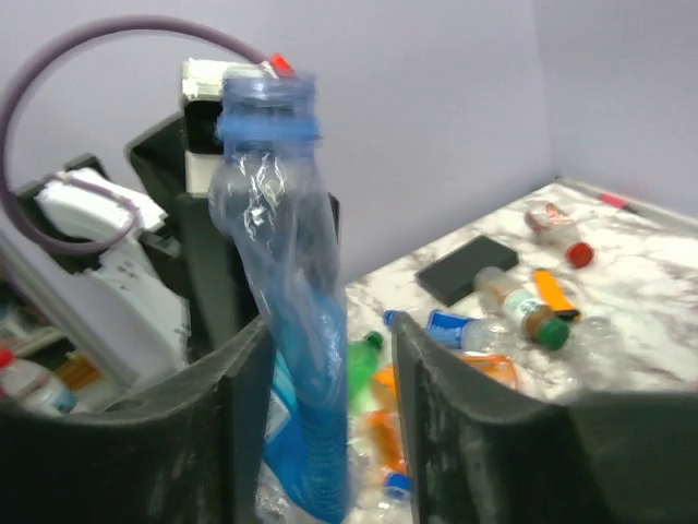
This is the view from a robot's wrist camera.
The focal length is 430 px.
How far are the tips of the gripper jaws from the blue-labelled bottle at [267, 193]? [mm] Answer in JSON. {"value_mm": 49}
